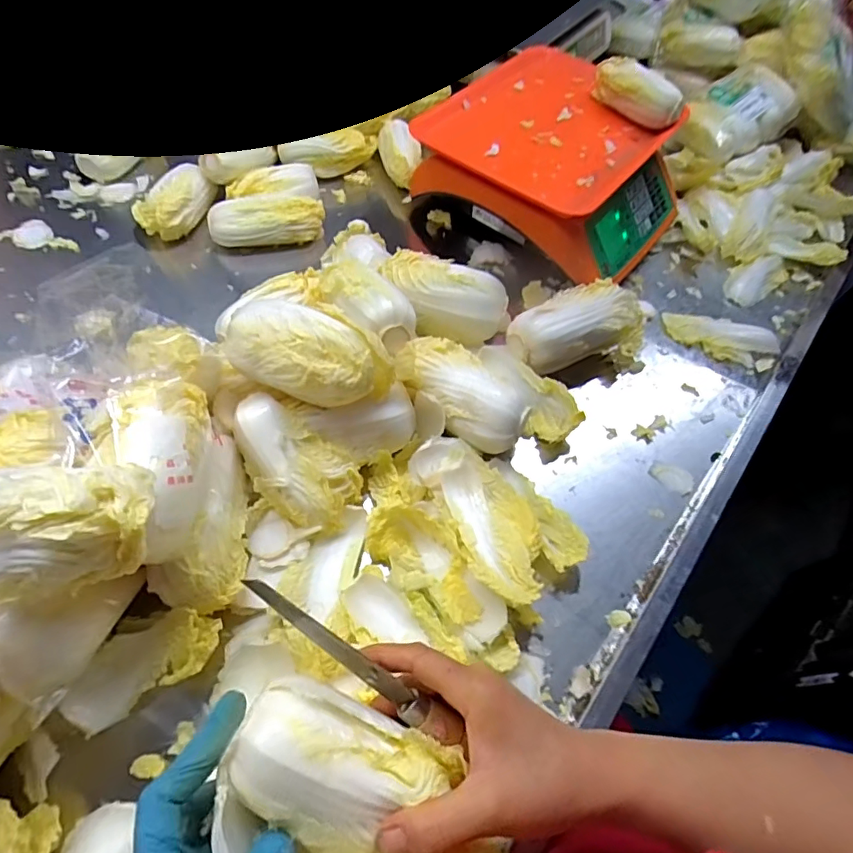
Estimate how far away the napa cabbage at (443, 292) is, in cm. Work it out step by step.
Endpoints: (378, 268), (508, 306)
True size ≈ 14.5 cm
Apparent size = sqrt((508 - 378)^2 + (306 - 268)^2) = 135 px
Focal length ≈ 510 px
Depth = focal length * true size / apparent size = 510 * 14.5 / 135 = 54.8 cm
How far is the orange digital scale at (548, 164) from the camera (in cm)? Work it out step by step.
Endpoints: (420, 112), (659, 238)
True size ≈ 34.8 cm
Apparent size = sqrt((659 - 420)^2 + (238 - 112)^2) = 270 px
Depth = focal length * true size / apparent size = 510 * 34.8 / 270 = 65.7 cm
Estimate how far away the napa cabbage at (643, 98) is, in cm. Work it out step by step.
Endpoints: (596, 66), (680, 116)
True size ≈ 11.9 cm
Apparent size = sqrt((680 - 596)^2 + (116 - 66)^2) = 98 px
Depth = focal length * true size / apparent size = 510 * 11.9 / 98 = 61.9 cm
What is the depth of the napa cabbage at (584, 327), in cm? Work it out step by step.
Endpoints: (506, 338), (645, 315)
True size ≈ 15.2 cm
Apparent size = sqrt((645 - 506)^2 + (338 - 315)^2) = 141 px
Depth = focal length * true size / apparent size = 510 * 15.2 / 141 = 55.0 cm
